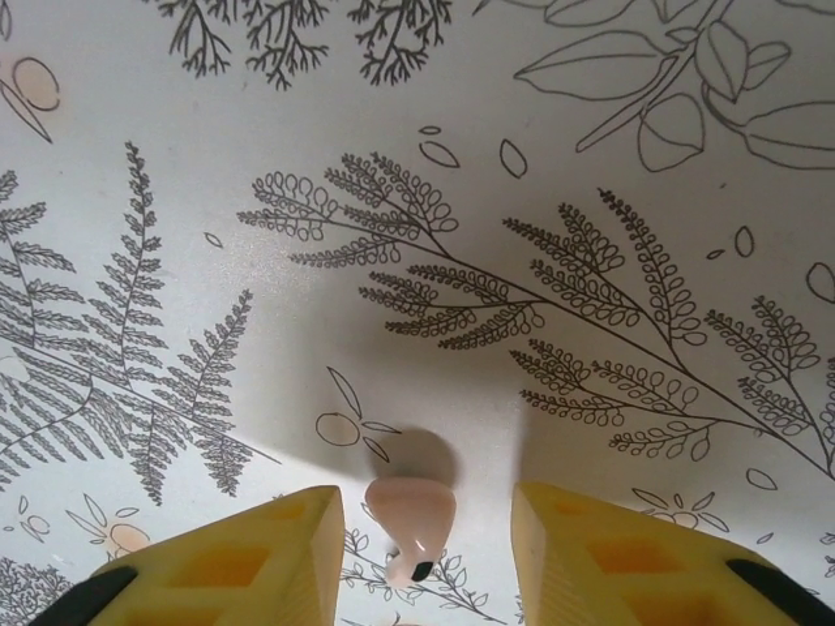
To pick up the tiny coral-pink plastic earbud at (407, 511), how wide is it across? 0.5 inches.
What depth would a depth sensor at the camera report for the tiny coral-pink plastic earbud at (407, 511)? 3.5 inches.
